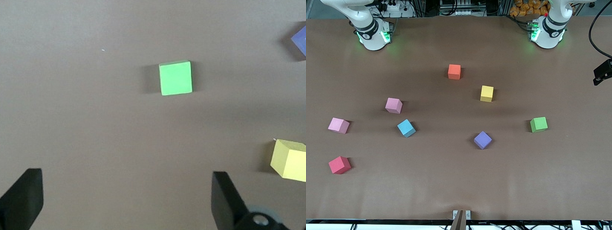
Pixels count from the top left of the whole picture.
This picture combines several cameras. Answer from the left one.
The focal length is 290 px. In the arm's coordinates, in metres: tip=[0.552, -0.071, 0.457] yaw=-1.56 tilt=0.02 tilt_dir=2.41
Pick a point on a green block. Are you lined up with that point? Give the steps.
Green block: at (174, 79)
Spot straight below the gripper: (143, 84)
Offset right in the image ≈ 0.062 m
Offset up in the image ≈ 0.016 m
Image right, in the arm's axes = (cos(yaw), sin(yaw)) = (cos(-1.56), sin(-1.56)) = (0.011, -1.000)
Image up, in the arm's axes = (-sin(yaw), cos(yaw)) = (1.000, 0.011)
Move = offset right * image right + offset up * image up = 0.062 * (0.011, -1.000) + 0.016 * (1.000, 0.011) = (0.017, -0.062) m
Target = tip + move = (0.552, -0.071) + (0.017, -0.062) = (0.569, -0.133) m
Length of the move = sqrt(0.017^2 + (-0.062)^2) = 0.064 m
Lined up (within 0.02 m)? 0.064 >= 0.02, so no
